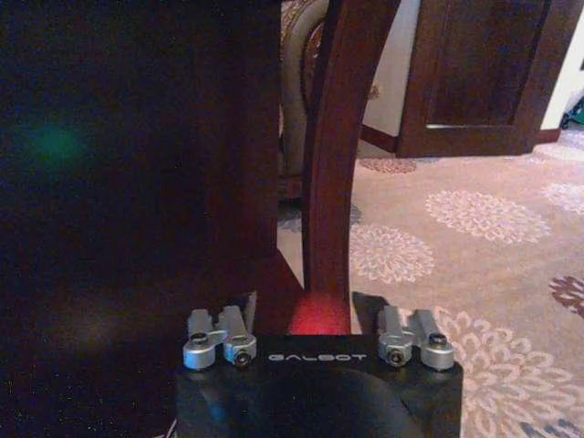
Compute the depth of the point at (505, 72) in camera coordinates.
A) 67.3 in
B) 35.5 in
A
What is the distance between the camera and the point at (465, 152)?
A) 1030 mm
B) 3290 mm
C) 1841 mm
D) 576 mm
C
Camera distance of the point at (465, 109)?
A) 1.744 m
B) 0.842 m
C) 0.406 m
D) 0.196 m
A
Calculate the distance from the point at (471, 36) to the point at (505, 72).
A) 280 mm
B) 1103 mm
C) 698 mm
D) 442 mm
A
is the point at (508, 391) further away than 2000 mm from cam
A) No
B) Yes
A
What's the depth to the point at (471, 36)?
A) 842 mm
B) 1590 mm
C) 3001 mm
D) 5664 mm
B
